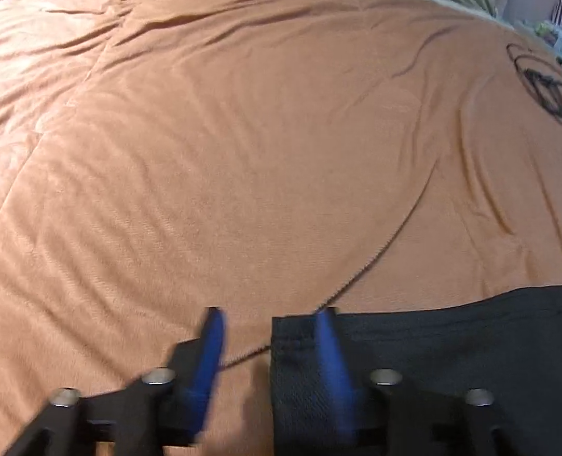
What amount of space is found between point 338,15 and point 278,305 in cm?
44.7

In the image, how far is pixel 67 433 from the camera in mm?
48

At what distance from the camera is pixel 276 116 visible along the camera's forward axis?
0.919ft

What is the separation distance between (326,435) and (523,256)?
21.6 cm

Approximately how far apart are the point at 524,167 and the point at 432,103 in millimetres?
133

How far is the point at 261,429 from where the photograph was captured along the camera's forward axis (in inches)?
5.44

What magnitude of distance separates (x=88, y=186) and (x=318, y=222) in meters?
0.18

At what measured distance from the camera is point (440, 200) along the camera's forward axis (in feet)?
0.78

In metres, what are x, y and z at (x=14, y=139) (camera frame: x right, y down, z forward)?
(-0.292, -0.099, 0.249)

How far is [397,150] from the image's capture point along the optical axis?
0.27m

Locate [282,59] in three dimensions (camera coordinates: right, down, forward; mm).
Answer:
(3, -200, 340)

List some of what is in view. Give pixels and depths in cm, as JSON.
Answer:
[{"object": "wide orange-brown fleece bedcover", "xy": [189, 122], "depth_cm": 26.9}, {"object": "flat dark grey knitted garment", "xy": [500, 340], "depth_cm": 15.0}]

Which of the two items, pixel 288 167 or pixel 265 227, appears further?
pixel 288 167

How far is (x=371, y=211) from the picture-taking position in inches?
8.85

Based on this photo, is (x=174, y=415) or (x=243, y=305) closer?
(x=174, y=415)

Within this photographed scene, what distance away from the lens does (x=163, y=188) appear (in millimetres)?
224

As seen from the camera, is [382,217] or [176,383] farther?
[382,217]

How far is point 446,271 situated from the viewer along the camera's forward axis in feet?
0.66
